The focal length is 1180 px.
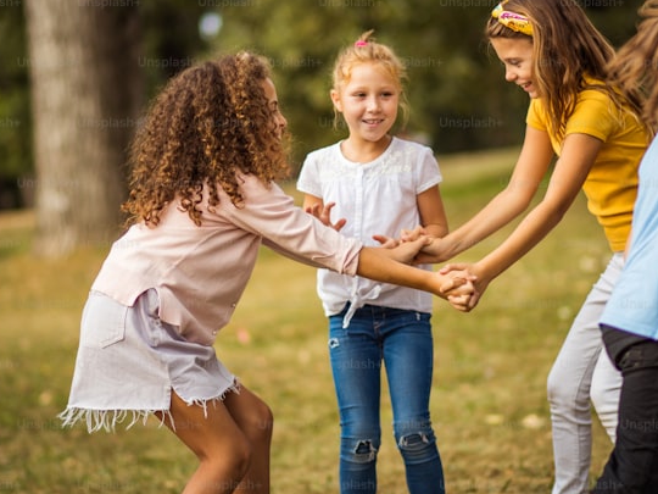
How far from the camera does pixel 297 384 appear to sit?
8.68m

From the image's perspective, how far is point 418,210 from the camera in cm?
444

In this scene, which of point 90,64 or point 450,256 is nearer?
point 450,256

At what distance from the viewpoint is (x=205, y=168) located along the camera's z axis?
393 centimetres

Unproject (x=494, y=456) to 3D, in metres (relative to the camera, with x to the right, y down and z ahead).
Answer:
(0.89, 1.13, 6.39)

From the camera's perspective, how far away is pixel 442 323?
402 inches

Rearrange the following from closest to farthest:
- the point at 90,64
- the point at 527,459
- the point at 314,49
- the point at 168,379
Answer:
1. the point at 168,379
2. the point at 527,459
3. the point at 90,64
4. the point at 314,49

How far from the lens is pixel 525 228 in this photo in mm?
4060

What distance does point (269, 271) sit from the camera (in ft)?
47.3

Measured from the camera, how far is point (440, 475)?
438 centimetres

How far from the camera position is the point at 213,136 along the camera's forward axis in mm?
3949

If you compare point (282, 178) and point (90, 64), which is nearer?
point (282, 178)

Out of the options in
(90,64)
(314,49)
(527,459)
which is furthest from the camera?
(314,49)

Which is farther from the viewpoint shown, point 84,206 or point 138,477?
point 84,206

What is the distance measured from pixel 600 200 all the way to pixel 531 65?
0.53m

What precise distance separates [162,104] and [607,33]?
14889 millimetres

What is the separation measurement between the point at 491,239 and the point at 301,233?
31.4ft

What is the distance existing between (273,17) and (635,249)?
98.6ft

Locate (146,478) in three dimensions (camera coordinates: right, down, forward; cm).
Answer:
(-100, 127, 657)

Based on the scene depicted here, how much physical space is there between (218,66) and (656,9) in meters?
1.50

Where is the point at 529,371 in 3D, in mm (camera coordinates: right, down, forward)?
(1410, 873, 8296)

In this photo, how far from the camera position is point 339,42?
30.5 m

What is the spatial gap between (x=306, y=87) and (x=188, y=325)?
28.4 metres
